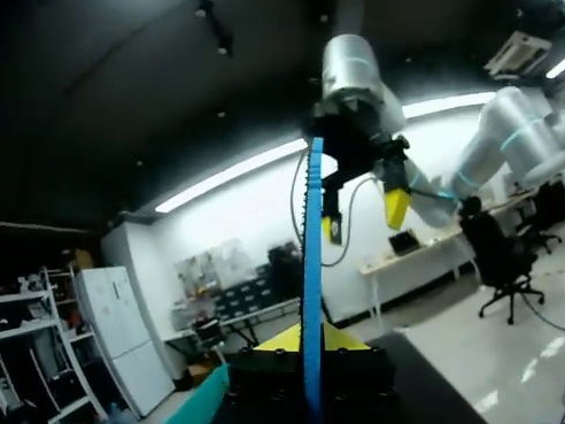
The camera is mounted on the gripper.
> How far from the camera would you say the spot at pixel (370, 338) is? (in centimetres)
around 229.2 centimetres
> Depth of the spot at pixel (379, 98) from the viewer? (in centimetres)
around 30.3 centimetres
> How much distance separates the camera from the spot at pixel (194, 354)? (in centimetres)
around 321.4 centimetres
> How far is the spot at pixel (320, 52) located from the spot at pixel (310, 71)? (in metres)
around 0.357 metres
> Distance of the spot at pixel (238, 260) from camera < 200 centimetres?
no
